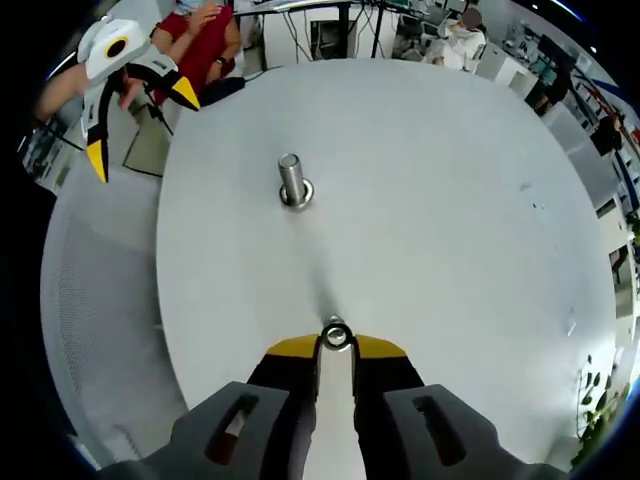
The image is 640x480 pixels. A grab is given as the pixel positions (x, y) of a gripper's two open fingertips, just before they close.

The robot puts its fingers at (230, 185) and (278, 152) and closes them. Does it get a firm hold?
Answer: No

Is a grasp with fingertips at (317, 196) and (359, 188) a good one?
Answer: No

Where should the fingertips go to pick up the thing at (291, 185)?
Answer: [[273, 187], [314, 177]]

